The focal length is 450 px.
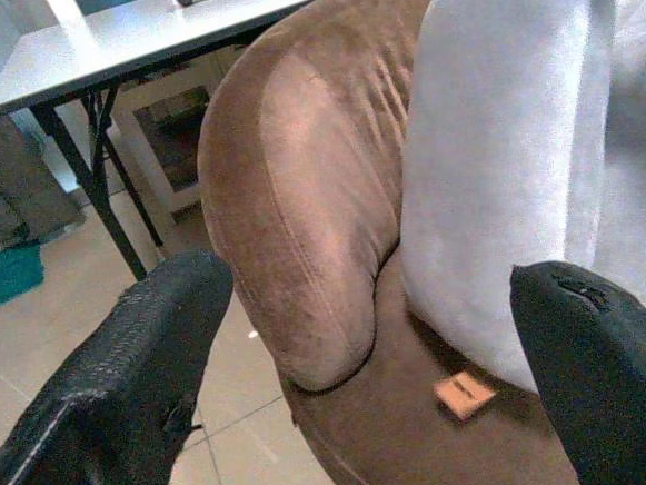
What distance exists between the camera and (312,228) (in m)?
0.489

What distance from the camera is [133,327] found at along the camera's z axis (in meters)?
0.066

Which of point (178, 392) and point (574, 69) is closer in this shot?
point (178, 392)

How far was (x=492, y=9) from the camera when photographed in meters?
0.340

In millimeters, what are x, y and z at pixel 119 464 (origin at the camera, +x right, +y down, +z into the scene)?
(-28, 31, 63)

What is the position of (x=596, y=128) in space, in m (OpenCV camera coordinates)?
(0.213, -0.089, 0.347)

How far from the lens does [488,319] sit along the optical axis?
1.240ft

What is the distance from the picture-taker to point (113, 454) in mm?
62

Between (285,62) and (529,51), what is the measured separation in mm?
339

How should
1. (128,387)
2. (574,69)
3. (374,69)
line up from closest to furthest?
(128,387), (574,69), (374,69)

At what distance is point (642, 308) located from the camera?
7.2cm

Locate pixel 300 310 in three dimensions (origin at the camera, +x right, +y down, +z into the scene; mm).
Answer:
(-22, 71, 467)

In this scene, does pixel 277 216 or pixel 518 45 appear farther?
pixel 277 216

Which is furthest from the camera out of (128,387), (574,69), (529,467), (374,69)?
(374,69)

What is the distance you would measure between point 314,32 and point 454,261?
0.397 meters

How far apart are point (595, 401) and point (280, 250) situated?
39.9 cm

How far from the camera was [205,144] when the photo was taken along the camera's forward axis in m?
0.529

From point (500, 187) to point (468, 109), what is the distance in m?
0.070

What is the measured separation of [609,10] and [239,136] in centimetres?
36.0

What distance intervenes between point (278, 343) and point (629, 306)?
1.408 ft

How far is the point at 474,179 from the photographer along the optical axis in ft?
1.217

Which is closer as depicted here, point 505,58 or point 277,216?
point 505,58

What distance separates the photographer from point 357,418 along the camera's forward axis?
524 mm
